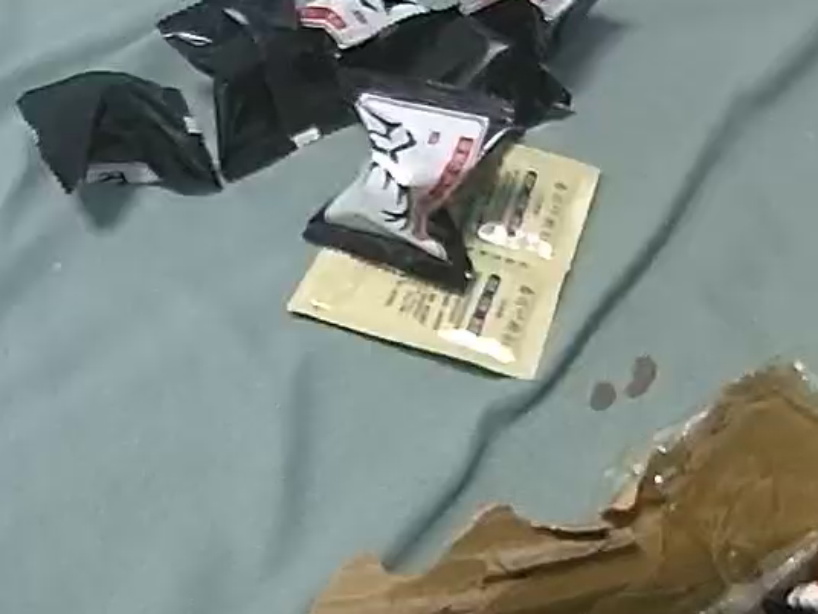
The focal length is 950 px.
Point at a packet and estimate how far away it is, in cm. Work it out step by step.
Pixel: (437, 135)
Edge pixels: (384, 265), (442, 89)
Span in the image = sqrt((442 - 384)^2 + (265 - 89)^2) = 185 px
Actual span: about 5.7 cm
Depth = focal length * actual span / span in the image = 950 * 5.7 / 185 = 29.3 cm
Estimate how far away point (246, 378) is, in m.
0.273
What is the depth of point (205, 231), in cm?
29.9
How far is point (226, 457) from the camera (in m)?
0.262
